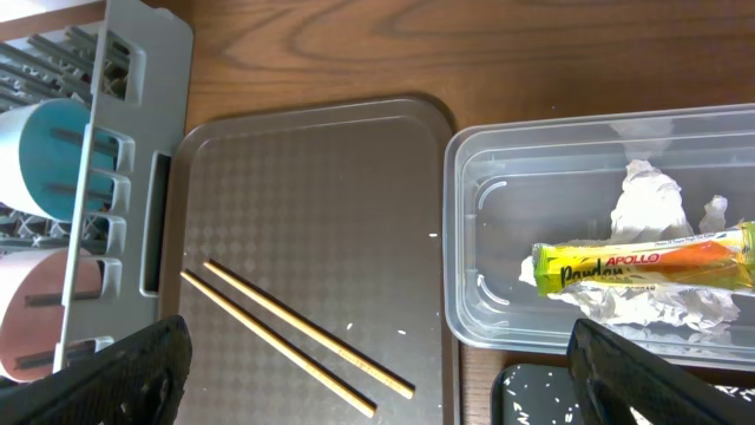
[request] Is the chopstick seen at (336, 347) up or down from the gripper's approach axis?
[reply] Down.
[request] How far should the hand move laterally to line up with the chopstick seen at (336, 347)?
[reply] Left: 35 millimeters.
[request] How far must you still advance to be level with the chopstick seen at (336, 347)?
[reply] Around 190 millimeters.
